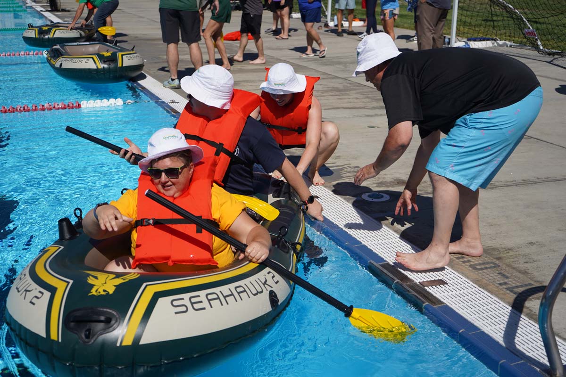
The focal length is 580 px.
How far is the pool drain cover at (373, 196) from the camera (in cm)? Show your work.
Edges: (361, 196), (389, 196)
True size ≈ 26.6 cm
Size in the image = 389 - 361 = 28 px
Distance from the camera = focal length * true size / size in the image = 580 * 26.6 / 28 = 551.0 cm
